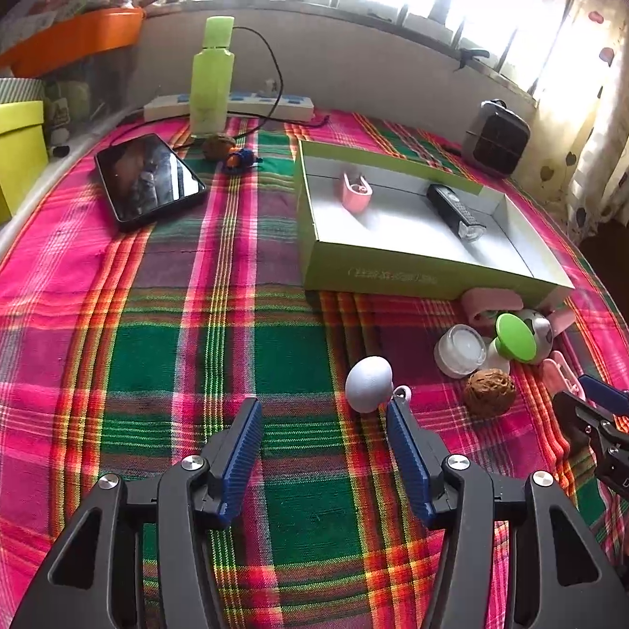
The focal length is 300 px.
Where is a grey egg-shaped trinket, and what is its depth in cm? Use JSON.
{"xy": [369, 383], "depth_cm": 12.1}
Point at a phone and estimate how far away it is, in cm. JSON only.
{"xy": [150, 181], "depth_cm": 19.0}
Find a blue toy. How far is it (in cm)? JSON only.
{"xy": [238, 159], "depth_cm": 22.5}
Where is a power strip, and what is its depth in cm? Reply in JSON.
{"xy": [260, 106], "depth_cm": 32.5}
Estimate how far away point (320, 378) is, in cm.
14.2
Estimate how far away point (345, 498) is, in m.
0.112
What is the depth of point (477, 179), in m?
0.384
